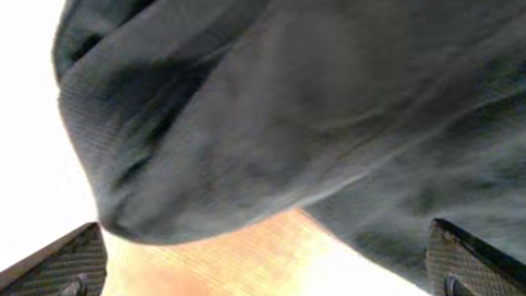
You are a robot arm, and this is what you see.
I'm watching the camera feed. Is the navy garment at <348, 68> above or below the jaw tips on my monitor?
above
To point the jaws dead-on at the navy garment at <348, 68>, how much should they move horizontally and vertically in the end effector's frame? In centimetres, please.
right 2.4, up 4.0
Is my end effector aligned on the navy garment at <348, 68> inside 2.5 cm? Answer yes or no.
no
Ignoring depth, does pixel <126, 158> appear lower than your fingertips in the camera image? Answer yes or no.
no
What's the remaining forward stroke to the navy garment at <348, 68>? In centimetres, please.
2.6
